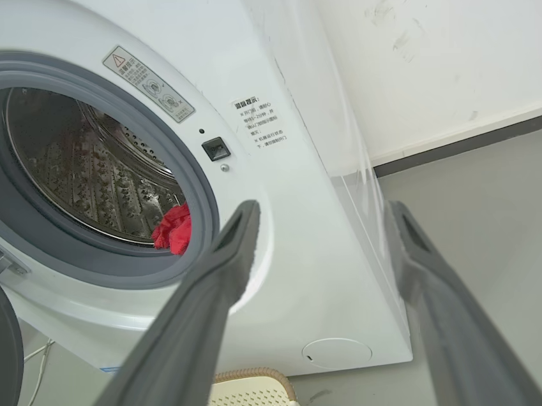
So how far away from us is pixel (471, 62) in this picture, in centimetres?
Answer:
71.4 cm.
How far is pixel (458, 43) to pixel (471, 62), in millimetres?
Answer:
63 mm.
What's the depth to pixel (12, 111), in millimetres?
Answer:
474 mm.
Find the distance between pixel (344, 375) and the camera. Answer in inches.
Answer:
22.6 in.
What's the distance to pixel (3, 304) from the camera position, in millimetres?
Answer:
510 mm.
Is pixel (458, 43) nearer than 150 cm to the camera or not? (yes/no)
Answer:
Yes.
